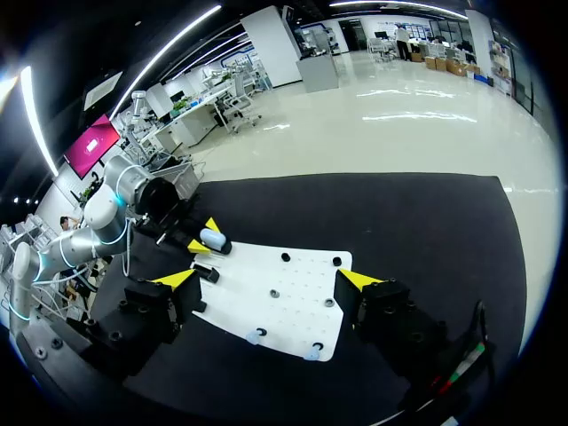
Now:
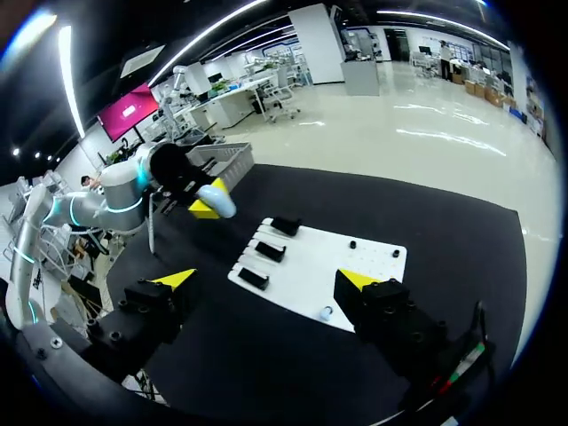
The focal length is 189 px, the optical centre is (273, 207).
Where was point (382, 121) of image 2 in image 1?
[345, 112]
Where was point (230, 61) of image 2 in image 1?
[190, 77]
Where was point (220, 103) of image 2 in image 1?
[182, 122]
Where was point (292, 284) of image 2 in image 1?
[229, 306]
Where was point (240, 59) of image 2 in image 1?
[199, 73]
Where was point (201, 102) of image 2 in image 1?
[165, 123]
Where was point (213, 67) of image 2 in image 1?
[174, 86]
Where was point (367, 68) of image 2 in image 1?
[324, 62]
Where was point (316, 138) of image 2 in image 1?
[279, 142]
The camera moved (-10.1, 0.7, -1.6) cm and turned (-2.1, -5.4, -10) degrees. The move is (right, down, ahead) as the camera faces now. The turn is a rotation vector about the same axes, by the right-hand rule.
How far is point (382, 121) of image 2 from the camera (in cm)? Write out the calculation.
Same point in image 1: (345, 112)
Lens distortion: too large to triangulate
Depth ≈ 204.5 cm
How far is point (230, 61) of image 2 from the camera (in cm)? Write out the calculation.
Same point in image 1: (190, 77)
Lens distortion: too large to triangulate
Depth ≈ 470.0 cm
